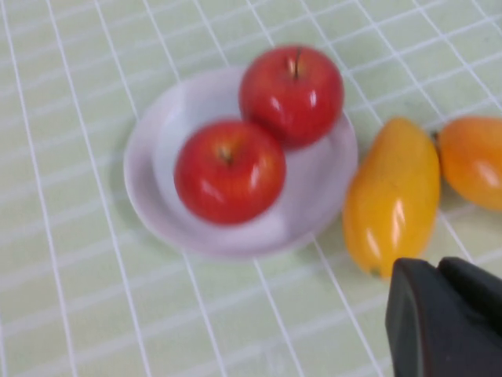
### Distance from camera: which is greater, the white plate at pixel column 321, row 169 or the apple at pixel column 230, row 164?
the white plate

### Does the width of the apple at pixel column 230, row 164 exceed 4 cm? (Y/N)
Y

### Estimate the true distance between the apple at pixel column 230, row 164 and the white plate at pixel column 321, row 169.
around 0.102 m

